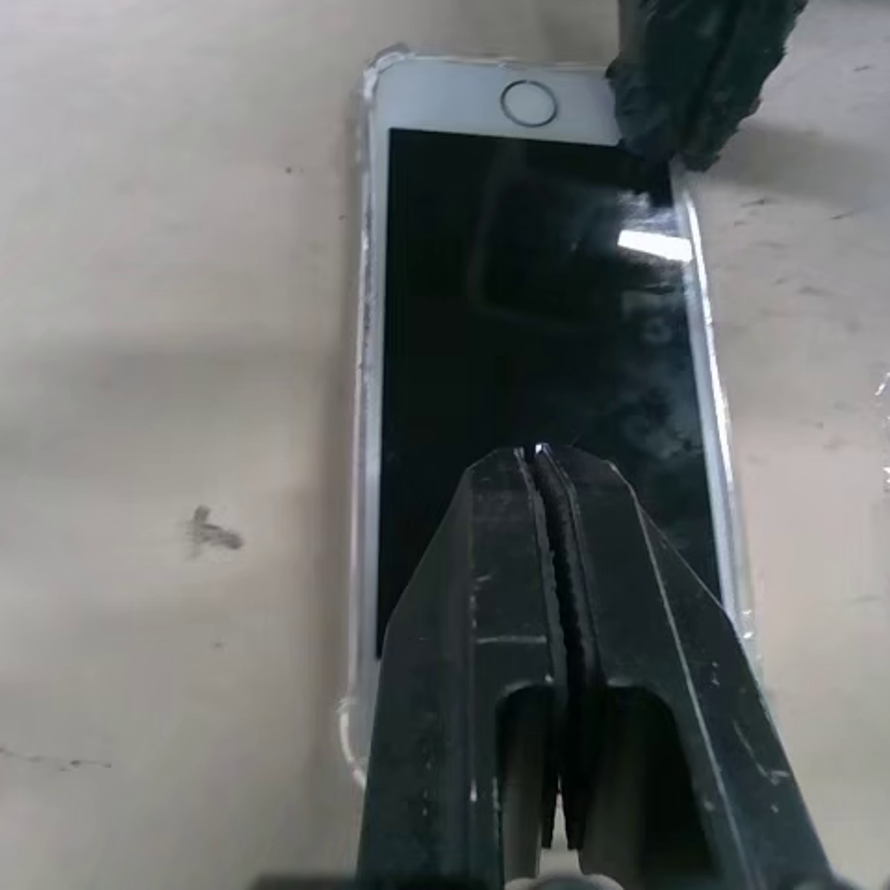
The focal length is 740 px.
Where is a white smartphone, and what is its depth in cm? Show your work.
Pixel: (601, 351)
Edges: (356, 414), (725, 427)
Span in the image = √((725 - 356)² + (427 - 414)²) = 369 px
Actual span ≈ 6.0 cm
Depth = focal length × actual span / span in the image = 740 × 6.0 / 369 = 12.0 cm
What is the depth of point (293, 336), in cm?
11.7
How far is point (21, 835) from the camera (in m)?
0.09
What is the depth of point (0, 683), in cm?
9.8
